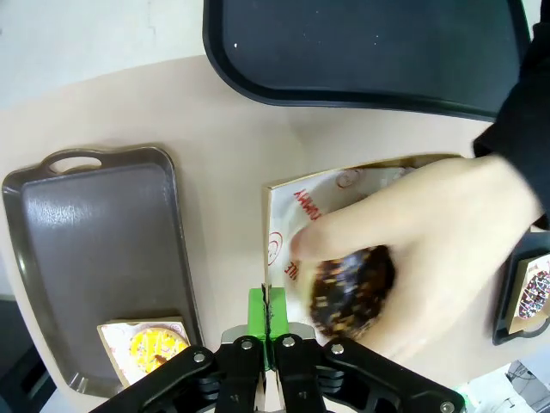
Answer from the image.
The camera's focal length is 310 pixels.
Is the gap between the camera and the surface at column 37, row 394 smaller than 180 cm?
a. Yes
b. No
a

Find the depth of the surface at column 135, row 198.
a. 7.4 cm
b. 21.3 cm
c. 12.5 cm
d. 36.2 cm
d

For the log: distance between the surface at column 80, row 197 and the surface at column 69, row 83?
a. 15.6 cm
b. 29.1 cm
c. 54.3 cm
a

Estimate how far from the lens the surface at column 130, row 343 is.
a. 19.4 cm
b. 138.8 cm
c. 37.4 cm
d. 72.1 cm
c

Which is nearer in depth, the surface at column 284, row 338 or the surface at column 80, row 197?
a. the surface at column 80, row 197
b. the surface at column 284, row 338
b

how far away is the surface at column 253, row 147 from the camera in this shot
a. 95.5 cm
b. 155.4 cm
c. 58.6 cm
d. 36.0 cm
d

